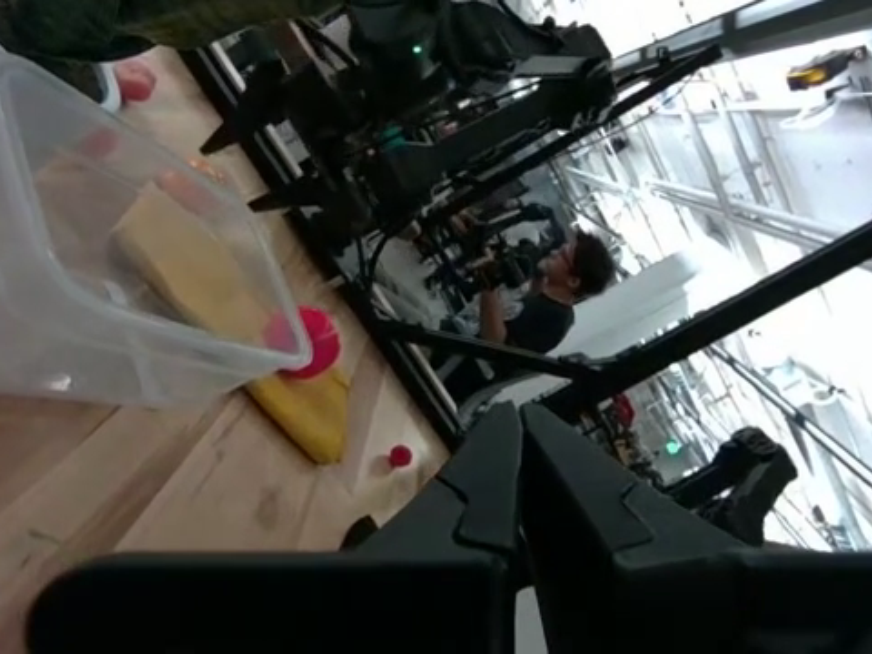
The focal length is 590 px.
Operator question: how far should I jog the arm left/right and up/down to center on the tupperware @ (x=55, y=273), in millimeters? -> 148 to the left, 8 up
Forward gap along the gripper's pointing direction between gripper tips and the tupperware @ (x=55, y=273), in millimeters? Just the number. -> 90
